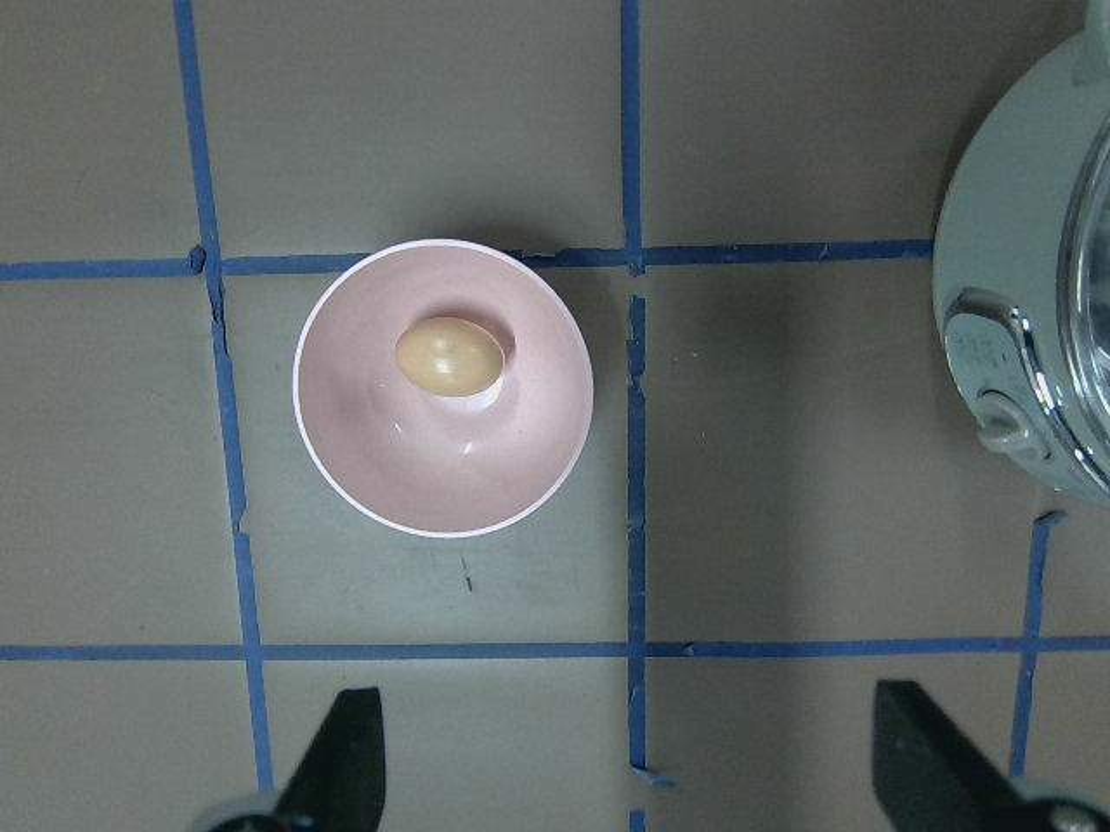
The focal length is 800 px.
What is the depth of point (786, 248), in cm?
42.6
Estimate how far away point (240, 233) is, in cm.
43.4
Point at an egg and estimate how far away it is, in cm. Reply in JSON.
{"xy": [448, 356], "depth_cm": 41.9}
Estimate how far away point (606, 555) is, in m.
0.460
